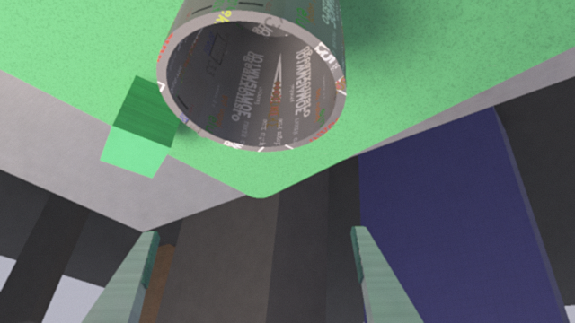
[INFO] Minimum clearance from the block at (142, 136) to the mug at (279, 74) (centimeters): 5.3 cm
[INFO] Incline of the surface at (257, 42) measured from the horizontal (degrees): 82 deg
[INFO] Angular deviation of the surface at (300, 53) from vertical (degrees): 6 deg
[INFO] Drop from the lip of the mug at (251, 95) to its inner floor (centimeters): 9.1 cm
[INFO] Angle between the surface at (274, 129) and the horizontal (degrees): 89 deg
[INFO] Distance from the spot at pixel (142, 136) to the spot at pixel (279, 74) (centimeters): 11.8 cm
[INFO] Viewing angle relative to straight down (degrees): 55 deg
